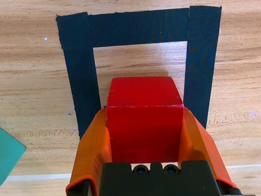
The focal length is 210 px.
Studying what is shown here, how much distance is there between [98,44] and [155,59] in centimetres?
3.9

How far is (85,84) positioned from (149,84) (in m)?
0.049

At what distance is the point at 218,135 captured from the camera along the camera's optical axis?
0.547 ft

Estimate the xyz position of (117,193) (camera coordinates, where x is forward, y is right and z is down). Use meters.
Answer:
(0.066, -0.004, 0.031)

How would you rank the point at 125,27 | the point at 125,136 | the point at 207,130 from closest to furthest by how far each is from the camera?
the point at 125,136 < the point at 125,27 < the point at 207,130

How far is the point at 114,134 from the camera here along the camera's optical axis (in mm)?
110

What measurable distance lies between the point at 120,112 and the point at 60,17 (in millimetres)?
73

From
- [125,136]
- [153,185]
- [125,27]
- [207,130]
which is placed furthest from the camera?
[207,130]

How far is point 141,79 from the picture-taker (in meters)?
0.135

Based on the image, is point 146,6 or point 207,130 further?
point 207,130

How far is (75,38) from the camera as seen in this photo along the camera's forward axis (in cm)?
13.4

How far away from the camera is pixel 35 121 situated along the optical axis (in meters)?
0.159

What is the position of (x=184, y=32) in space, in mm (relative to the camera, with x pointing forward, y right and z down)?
(133, 35, -42)

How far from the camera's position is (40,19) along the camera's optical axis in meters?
0.129

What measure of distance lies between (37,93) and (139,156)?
0.088 meters

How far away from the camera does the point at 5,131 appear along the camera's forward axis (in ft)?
0.534

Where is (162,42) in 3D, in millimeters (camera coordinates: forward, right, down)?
(135, 21, -36)

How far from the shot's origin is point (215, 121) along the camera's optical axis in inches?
6.33

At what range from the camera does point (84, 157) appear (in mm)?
92

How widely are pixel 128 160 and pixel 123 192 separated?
5.0 centimetres

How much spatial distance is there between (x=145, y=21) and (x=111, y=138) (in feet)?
0.247

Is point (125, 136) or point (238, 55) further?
point (238, 55)

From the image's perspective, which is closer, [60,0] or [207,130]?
[60,0]
